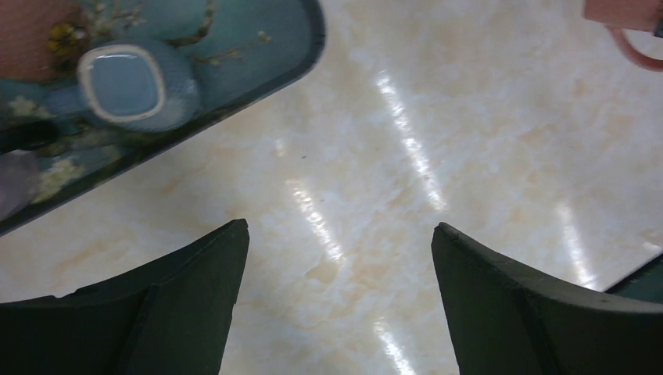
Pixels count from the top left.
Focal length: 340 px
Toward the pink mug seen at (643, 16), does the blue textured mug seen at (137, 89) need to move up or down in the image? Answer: up
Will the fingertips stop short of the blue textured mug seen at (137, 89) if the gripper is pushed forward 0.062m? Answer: Yes
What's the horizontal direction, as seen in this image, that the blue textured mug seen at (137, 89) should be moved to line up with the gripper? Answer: right
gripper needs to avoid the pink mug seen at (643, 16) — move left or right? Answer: left
